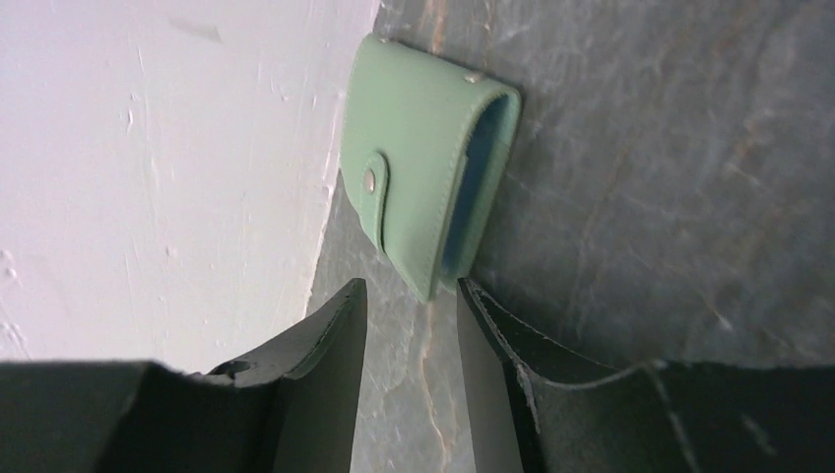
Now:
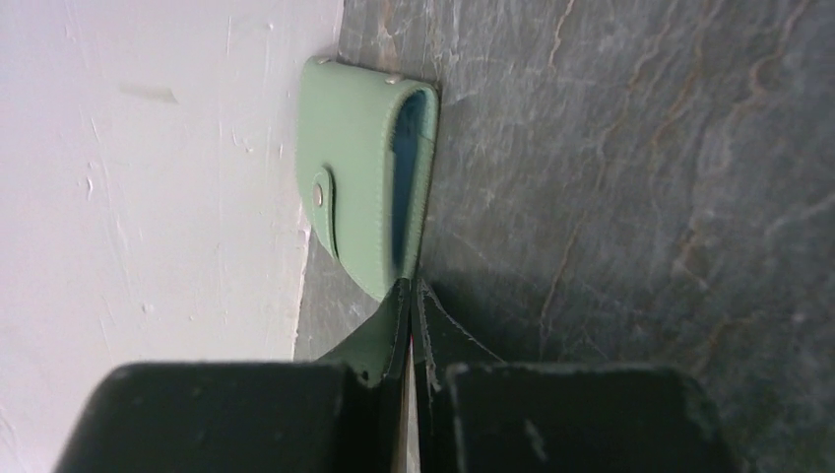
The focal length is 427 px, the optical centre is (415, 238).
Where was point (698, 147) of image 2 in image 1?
[762, 50]
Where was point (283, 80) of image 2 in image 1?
[323, 29]
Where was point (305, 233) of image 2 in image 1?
[329, 189]
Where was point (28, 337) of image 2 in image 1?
[56, 269]
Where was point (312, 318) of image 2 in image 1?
[329, 275]
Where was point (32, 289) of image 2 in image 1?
[66, 219]
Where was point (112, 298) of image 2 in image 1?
[139, 237]
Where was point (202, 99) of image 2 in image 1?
[245, 40]
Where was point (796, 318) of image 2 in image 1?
out of view
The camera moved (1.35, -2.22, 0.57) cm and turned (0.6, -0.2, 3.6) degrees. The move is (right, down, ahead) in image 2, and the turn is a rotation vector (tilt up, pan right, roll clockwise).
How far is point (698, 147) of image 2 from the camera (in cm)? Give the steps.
Match in image 1: (762, 50)
Lens distortion: small
Corrected for the turn = (762, 50) rotated by (-0.6, 0.2, -3.6) degrees = (750, 33)
Shift in y = 33 - 147 = -114 px
Pixels from centre = 33 - 238 = -205 px
Depth = (focal length * move down - pixels from centre * move ahead) / shift = (427 * (-2.22) - (-205) * 0.57) / (-114) = (-947.94 - (-116.85)) / (-114) = -831.09 / (-114) = 7.3 cm
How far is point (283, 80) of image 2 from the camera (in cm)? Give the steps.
Match in image 1: (323, 29)
Lens distortion: small
Corrected for the turn = (323, 29) rotated by (-0.6, 0.2, -3.6) degrees = (312, 41)
Shift in y = 41 - 80 = -39 px
Pixels from centre = 41 - 238 = -197 px
Depth = (focal length * move down - pixels from centre * move ahead) / shift = (427 * (-2.22) - (-197) * 0.57) / (-39) = (-947.94 - (-112.29)) / (-39) = -835.65 / (-39) = 21.4 cm
